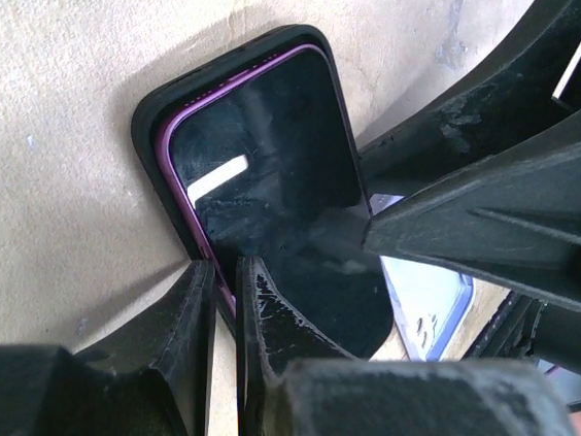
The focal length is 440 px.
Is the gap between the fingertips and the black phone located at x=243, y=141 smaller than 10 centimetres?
yes
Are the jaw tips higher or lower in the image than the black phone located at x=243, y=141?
lower
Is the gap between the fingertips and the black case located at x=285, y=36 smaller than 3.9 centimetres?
no
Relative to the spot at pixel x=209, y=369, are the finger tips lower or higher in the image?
higher
